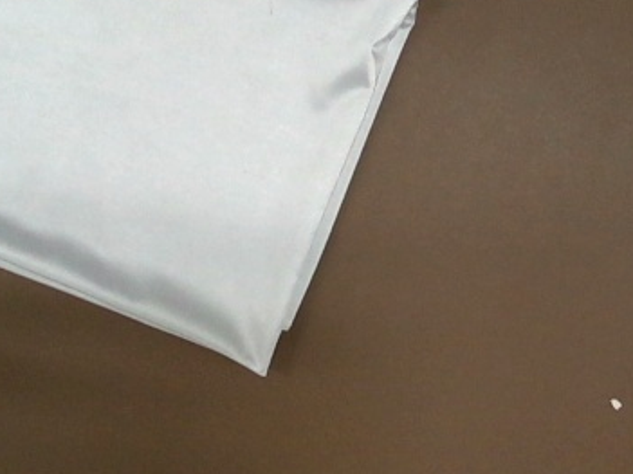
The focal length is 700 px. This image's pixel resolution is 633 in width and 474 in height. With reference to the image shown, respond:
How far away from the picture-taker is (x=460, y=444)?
60.2 cm

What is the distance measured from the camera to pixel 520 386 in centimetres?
59.3

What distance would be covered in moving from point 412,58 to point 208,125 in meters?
0.178

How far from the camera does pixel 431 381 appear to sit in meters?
0.599

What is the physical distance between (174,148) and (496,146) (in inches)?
10.62

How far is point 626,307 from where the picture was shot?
57.9 cm

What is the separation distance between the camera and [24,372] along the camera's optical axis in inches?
24.78

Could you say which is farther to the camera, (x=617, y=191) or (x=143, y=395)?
(x=143, y=395)

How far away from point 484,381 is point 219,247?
0.255 metres

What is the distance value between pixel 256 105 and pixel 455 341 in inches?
10.27

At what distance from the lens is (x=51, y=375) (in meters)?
0.628

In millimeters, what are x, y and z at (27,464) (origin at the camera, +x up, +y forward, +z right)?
(-206, 638, -261)

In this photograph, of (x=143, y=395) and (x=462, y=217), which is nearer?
(x=462, y=217)

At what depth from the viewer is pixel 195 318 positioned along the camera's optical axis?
1.976 feet

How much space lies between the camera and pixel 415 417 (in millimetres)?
603

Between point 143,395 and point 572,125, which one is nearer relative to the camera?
point 572,125

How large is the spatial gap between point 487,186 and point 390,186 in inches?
3.21

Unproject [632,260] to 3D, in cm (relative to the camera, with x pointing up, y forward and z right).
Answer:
(-2.0, 57.5, 26.7)

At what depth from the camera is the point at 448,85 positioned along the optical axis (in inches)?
22.66

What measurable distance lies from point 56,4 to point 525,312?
18.51 inches

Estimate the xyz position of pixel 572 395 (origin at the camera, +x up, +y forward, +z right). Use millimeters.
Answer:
(-138, 589, 223)
